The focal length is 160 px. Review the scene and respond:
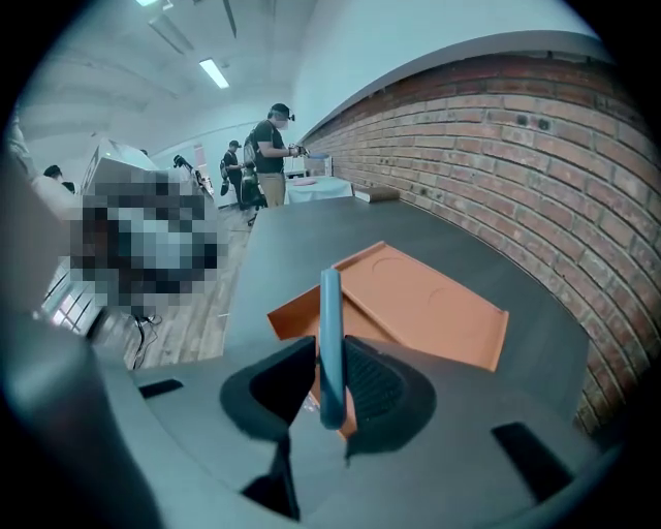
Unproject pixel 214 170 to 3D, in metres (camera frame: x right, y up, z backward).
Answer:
(-3.129, 2.439, -3.236)

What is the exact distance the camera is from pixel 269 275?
1.164 feet

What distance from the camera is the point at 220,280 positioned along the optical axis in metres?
1.576

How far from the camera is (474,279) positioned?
30.1cm

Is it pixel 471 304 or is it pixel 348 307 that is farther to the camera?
pixel 348 307

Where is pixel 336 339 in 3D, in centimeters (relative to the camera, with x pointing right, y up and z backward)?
(0.3, -5.2, -9.8)

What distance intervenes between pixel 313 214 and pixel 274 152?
3.316 ft

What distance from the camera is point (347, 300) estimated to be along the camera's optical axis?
0.890 feet

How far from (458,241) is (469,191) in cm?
21.7

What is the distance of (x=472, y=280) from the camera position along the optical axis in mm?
299

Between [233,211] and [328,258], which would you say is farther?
[233,211]

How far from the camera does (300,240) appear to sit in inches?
19.22

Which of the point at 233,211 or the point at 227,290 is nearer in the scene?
the point at 227,290

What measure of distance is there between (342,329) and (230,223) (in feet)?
11.893

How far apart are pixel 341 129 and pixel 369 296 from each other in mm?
1763

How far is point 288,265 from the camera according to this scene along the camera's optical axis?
1.265 ft

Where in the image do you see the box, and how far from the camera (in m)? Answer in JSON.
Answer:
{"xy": [423, 301], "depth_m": 0.190}

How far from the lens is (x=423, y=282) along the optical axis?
21.6 cm
